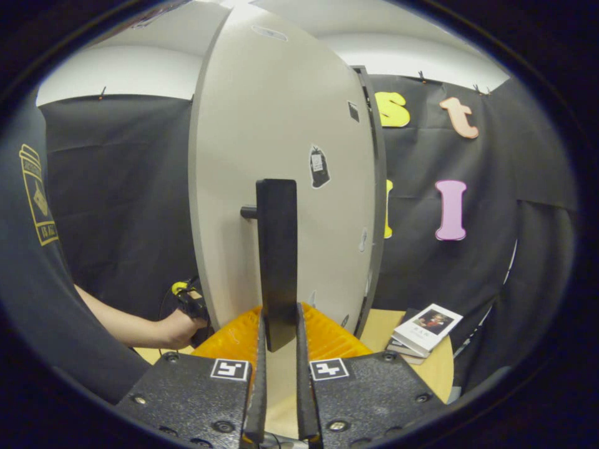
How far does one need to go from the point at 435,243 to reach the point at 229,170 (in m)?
0.867

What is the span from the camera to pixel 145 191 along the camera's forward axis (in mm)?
703

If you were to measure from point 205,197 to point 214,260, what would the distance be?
0.044 meters

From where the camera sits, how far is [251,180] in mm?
131

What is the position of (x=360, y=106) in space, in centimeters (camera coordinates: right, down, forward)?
(12.2, -25.2, 30.4)

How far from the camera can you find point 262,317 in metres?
0.118

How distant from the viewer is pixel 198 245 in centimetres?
10.7

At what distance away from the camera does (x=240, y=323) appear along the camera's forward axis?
0.109 meters

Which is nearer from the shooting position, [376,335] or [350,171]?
[350,171]

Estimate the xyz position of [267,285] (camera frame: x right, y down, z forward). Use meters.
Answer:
(-0.018, 0.041, 0.112)

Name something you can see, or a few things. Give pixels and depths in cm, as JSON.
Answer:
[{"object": "cabinet door", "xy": [284, 156], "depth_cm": 15.3}, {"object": "handle", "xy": [277, 262], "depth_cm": 11.5}]

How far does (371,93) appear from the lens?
0.322m

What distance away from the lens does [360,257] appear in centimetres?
33.4

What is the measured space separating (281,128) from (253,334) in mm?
170

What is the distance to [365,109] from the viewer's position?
32.3 cm

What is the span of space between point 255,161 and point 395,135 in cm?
85.1

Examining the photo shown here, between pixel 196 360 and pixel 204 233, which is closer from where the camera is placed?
pixel 196 360

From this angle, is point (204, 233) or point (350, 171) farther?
point (350, 171)
